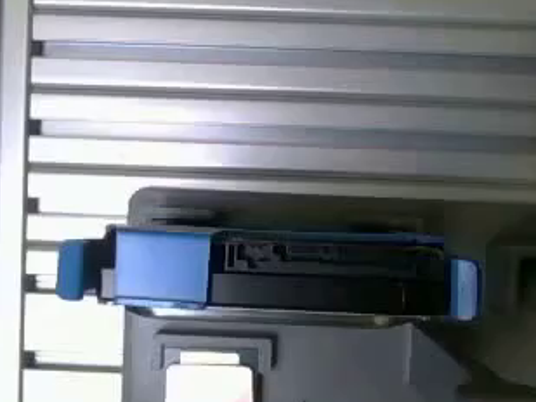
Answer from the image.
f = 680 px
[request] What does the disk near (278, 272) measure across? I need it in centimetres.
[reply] roughly 2.2 centimetres
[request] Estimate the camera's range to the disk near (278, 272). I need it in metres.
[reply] About 0.191 metres.
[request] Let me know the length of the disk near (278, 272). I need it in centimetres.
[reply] It comes to about 11.2 centimetres.
